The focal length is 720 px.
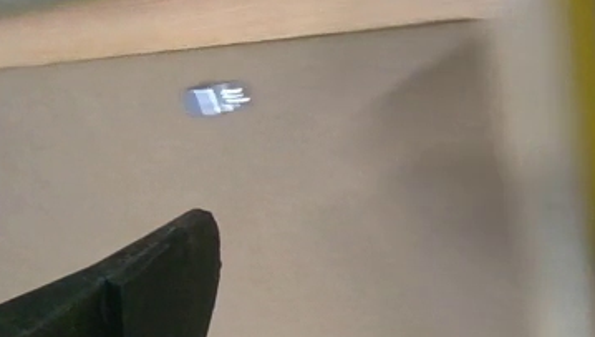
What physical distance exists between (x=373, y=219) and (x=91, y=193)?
11.8 centimetres

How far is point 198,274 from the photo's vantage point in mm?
141

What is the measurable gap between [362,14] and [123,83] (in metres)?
0.095

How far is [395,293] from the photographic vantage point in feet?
0.628

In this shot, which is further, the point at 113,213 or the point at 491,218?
the point at 113,213

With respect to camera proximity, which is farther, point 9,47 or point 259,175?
point 9,47

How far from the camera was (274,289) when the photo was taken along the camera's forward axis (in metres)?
0.223

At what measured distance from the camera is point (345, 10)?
16.0 centimetres

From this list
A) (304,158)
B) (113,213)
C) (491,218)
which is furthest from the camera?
(113,213)

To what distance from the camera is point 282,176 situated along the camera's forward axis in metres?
0.202

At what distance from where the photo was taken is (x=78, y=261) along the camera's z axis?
0.288 m

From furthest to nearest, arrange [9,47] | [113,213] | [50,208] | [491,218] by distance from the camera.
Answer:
[50,208] → [113,213] → [9,47] → [491,218]

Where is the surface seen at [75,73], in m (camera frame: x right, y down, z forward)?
(-0.067, -0.029, 0.237)

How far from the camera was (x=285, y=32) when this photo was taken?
0.574ft

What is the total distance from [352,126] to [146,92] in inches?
2.86

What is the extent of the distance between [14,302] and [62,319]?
11 millimetres

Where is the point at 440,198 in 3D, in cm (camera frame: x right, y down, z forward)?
(3.4, 0.7, 17.1)

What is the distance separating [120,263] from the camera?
118 millimetres

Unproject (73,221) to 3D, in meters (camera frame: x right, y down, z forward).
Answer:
(-0.078, 0.019, 0.279)

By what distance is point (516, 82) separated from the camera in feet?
0.468

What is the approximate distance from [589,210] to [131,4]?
0.126m

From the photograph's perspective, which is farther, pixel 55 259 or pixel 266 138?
pixel 55 259
